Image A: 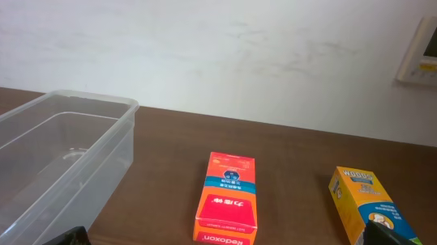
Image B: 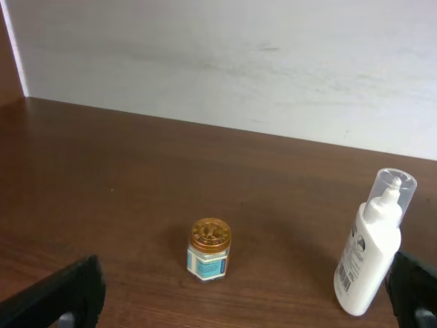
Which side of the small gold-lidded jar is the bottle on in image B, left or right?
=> Right.
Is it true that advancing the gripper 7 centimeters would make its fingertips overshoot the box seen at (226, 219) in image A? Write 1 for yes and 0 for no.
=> 0
